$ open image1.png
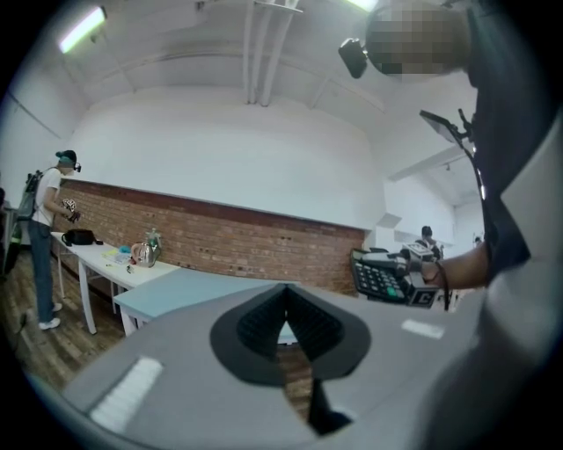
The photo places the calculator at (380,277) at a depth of twenty-six centimetres.
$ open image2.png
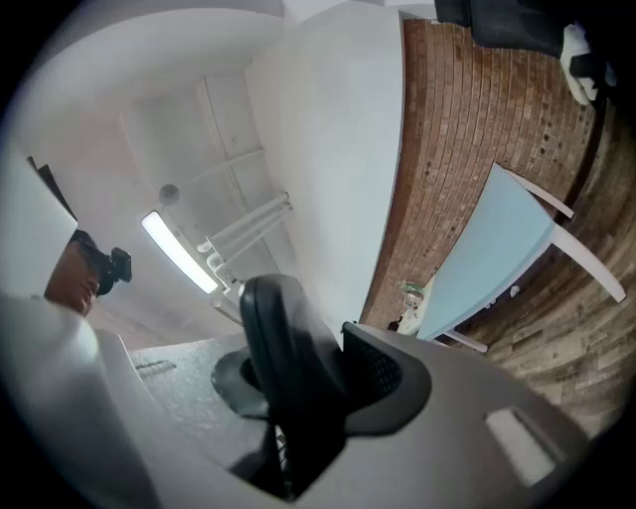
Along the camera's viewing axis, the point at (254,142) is one hundred fifty-four centimetres out.
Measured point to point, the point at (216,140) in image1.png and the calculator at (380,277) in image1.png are one hundred fifty-eight centimetres apart.
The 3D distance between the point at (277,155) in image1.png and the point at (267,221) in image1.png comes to sixty-nine centimetres.
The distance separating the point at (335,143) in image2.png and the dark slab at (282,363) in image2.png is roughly one hundred forty centimetres.
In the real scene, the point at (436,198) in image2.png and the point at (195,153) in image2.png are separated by two hundred thirty-four centimetres, point to point.
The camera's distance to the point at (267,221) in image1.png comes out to one hundred thirty-two centimetres.
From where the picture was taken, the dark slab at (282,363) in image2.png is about five centimetres away.
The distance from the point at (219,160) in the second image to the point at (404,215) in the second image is two hundred six centimetres.
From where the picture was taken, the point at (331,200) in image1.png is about one hundred thirty-eight centimetres away.
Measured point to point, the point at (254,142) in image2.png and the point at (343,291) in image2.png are two hundred sixty-eight centimetres apart.
